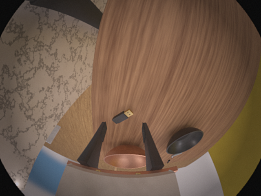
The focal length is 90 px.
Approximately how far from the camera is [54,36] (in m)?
0.209

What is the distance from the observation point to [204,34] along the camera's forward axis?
83 millimetres

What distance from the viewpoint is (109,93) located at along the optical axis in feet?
0.462

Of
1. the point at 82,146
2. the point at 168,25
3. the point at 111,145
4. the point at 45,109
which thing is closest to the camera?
the point at 168,25

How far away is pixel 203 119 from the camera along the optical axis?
17.7 centimetres

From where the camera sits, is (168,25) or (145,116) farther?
(145,116)

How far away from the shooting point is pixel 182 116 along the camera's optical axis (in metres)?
0.168

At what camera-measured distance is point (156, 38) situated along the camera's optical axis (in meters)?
0.098

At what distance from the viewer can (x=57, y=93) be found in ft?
1.158

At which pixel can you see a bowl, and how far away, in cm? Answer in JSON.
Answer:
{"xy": [126, 159], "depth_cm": 24.1}

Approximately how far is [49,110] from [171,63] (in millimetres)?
500

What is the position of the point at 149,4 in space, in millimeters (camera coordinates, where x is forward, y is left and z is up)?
(71, -26, 126)

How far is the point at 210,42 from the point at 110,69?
0.181 metres

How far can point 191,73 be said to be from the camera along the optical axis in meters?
0.121

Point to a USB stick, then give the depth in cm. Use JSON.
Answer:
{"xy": [122, 116], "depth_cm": 15.5}

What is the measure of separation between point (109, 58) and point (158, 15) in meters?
0.095

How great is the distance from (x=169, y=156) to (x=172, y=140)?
0.200m

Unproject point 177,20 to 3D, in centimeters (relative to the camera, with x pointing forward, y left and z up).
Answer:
(8.0, -6.7, 11.0)

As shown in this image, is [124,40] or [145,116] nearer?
[124,40]
